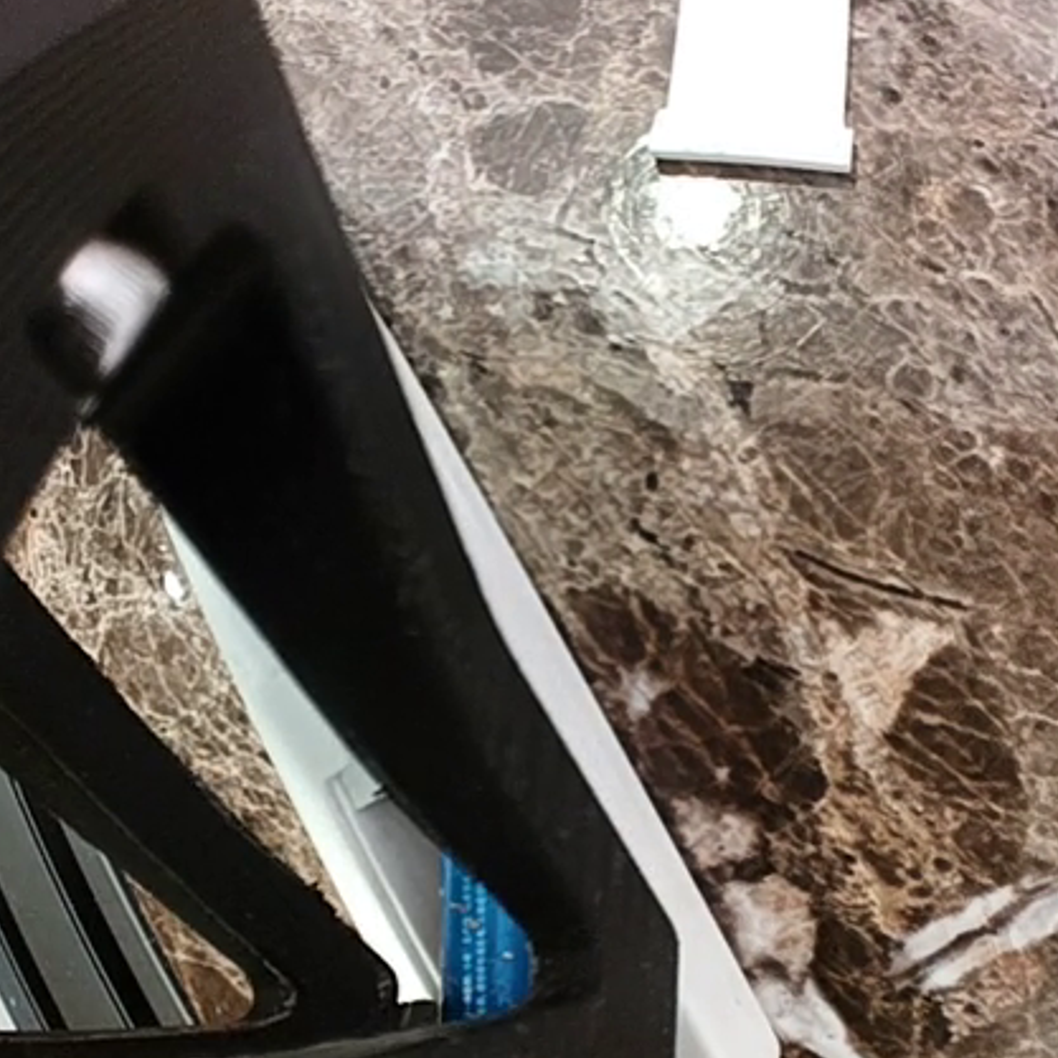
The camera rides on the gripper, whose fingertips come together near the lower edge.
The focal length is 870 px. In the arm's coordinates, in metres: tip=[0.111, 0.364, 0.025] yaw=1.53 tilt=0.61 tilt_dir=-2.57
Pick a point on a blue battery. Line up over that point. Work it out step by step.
Blue battery: pixel (488, 967)
Spot straight below the gripper: (486, 1032)
Gap right in the image ≈ 0.003 m
Gap up in the image ≈ 0.010 m
Image right, in the arm's axes = (cos(yaw), sin(yaw)) = (cos(1.53), sin(1.53)) = (0.041, 0.999)
Image up, in the arm's axes = (-sin(yaw), cos(yaw)) = (-0.999, 0.041)
Move = gap right × image right + gap up × image up = 0.003 × (0.041, 0.999) + 0.010 × (-0.999, 0.041) = (-0.010, 0.003) m
Goal = tip + move = (0.111, 0.364) + (-0.010, 0.003) = (0.101, 0.367) m
Length of the move = √((-0.010)² + 0.003²) = 0.010 m
Lined up already (within 0.02 m)? 0.010 < 0.02, so yes
